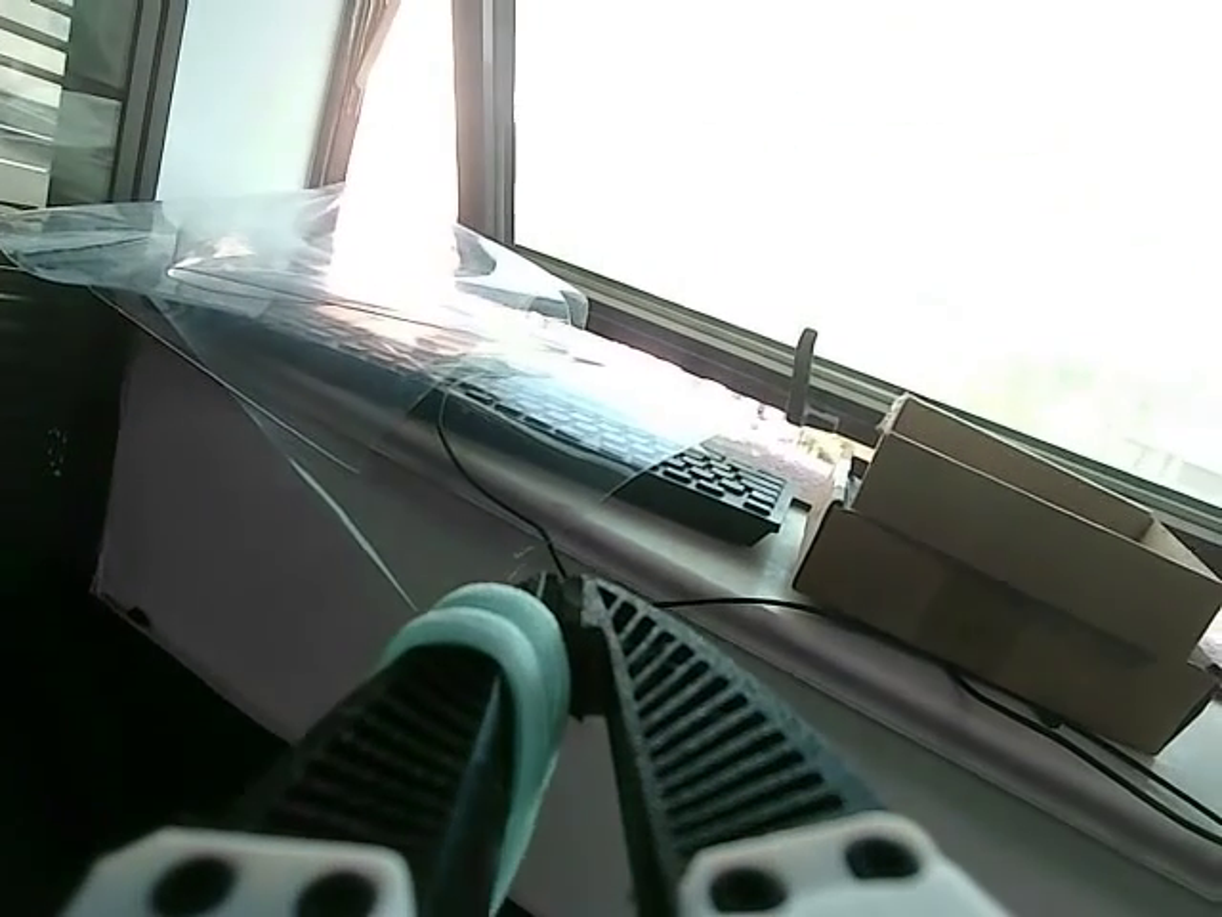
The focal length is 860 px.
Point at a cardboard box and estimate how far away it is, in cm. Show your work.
Position in the image: (863, 572)
Opposite edges: (979, 675), (1017, 591)
Span in the image = sqrt((1017 - 979)^2 + (675 - 591)^2) = 92 px
Actual span ≈ 5.4 cm
Distance = focal length * actual span / span in the image = 860 * 5.4 / 92 = 50.5 cm
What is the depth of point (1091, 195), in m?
0.866
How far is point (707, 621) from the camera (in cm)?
52.6
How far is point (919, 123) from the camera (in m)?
0.920
